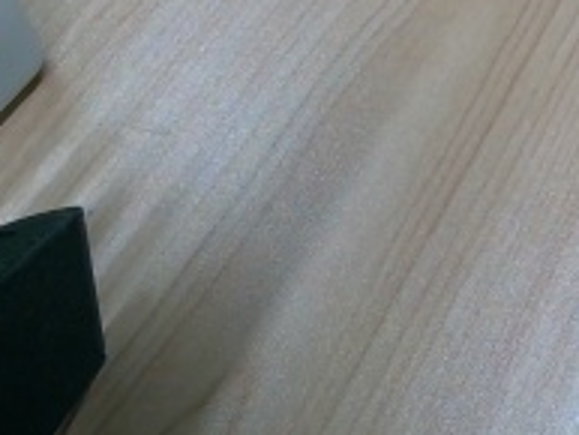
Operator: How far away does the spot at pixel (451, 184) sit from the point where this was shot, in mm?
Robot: The camera is 107 mm from the spot at pixel (451, 184).
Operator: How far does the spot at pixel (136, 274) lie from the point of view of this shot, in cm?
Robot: The depth is 10.5 cm.
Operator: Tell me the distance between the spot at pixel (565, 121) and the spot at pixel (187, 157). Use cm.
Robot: It comes to 6.6 cm.
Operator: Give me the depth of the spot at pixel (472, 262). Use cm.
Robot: Approximately 10.1 cm.
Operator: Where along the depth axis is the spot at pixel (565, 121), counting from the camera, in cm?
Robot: That's 11.0 cm.
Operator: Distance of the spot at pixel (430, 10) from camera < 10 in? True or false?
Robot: True
